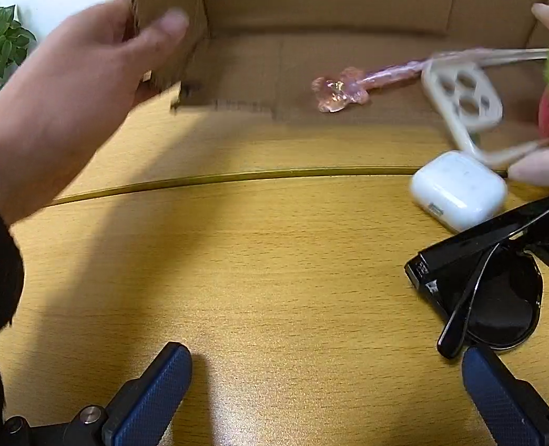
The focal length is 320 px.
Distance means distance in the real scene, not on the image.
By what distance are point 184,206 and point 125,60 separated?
3.33 inches

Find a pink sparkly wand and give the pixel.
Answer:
[342,92]

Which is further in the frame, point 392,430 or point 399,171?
point 399,171

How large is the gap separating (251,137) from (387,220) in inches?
3.91

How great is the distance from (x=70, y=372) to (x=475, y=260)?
0.594 feet

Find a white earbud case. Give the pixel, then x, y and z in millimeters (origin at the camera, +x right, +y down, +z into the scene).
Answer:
[457,189], at (81, -17, 128)

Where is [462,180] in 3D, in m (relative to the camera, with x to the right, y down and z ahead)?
(0.086, -0.021, 0.130)

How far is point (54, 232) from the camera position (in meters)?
0.18

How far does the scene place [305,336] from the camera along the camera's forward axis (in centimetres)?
11.6

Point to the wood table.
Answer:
[281, 287]

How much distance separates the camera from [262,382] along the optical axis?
0.11m

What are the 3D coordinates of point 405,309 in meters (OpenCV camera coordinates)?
(0.051, 0.034, 0.116)

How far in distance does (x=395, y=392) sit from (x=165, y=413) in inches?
3.08

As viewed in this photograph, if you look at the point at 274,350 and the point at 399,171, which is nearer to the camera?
the point at 274,350

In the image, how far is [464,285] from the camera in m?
0.10

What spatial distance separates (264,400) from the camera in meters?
0.10

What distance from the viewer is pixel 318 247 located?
14.2cm

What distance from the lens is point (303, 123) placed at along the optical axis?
0.20m

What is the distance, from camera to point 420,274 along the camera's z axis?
0.11 m

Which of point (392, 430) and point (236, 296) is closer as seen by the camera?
point (392, 430)
